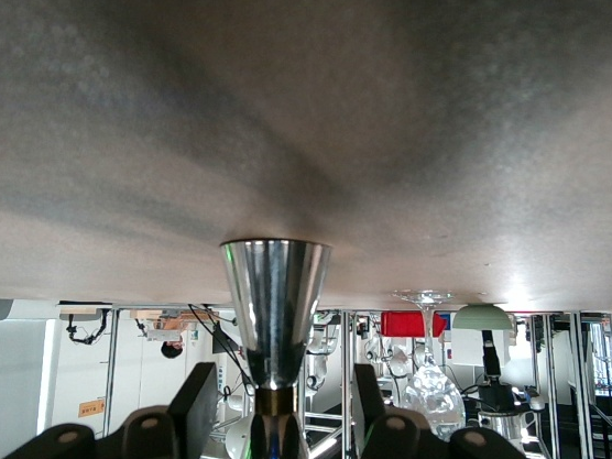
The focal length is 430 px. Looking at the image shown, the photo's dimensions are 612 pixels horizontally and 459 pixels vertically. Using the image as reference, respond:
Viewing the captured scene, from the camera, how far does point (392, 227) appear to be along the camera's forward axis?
0.117 m

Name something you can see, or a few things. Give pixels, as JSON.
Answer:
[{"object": "glass", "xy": [430, 381]}]

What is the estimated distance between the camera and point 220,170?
7.3 cm

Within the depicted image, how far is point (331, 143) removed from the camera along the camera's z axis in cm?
6.3

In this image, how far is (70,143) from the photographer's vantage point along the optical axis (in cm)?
6.2

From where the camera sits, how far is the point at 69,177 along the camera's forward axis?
7.7 cm

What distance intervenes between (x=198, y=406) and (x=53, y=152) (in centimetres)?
9.8

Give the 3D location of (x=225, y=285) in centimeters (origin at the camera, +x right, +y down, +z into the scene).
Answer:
(-7.5, 5.2, 39.4)

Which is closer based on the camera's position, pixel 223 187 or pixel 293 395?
pixel 223 187

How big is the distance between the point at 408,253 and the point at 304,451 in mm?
82

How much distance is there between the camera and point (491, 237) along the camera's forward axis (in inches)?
5.17

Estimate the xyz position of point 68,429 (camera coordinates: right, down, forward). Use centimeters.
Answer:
(-6.1, 5.1, 10.7)

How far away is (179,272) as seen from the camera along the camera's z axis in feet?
0.872

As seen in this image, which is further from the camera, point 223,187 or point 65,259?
point 65,259

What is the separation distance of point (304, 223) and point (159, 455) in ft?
0.214

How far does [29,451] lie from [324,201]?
0.092 m

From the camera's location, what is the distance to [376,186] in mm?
82

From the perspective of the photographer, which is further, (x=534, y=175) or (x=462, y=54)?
(x=534, y=175)
